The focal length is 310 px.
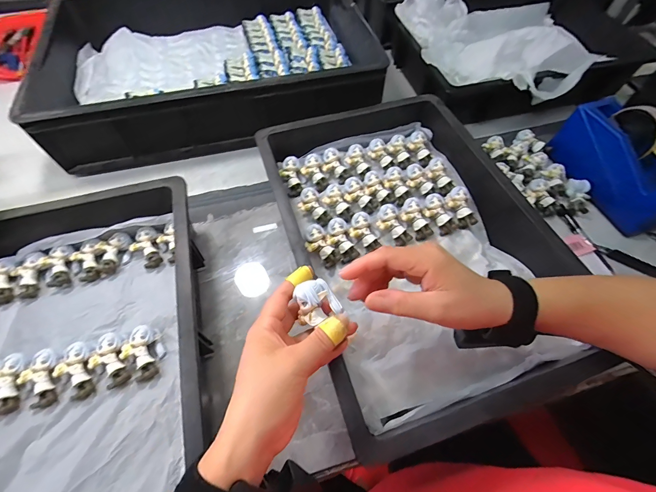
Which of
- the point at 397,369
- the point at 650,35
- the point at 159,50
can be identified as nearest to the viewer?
the point at 397,369

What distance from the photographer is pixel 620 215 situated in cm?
43.9

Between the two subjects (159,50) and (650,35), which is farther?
(159,50)

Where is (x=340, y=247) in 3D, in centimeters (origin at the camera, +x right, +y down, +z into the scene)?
(1.8, 0.2, 42.8)

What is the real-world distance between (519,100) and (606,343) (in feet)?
1.406

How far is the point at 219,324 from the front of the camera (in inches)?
16.30

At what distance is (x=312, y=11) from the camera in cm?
71.7

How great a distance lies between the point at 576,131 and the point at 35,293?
805 mm

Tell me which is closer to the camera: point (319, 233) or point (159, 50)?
point (319, 233)

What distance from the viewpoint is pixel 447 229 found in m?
0.446

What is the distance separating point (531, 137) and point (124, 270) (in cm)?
67.3

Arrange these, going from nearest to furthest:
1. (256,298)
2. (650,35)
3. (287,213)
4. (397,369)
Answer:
(397,369) → (287,213) → (256,298) → (650,35)

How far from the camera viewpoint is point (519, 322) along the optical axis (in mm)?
274

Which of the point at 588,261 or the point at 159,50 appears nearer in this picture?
the point at 588,261

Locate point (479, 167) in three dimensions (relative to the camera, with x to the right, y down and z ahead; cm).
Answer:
(21.7, -11.3, 44.4)

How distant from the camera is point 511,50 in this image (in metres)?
0.559

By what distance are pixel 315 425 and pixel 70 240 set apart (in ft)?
1.335

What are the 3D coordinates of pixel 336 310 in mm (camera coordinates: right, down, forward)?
(7, 56, 268)

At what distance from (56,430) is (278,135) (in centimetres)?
45.8

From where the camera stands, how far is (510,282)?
28.8cm

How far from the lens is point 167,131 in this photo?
521 mm

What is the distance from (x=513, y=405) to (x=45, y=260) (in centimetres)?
58.1

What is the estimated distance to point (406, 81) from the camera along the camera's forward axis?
67.2 centimetres
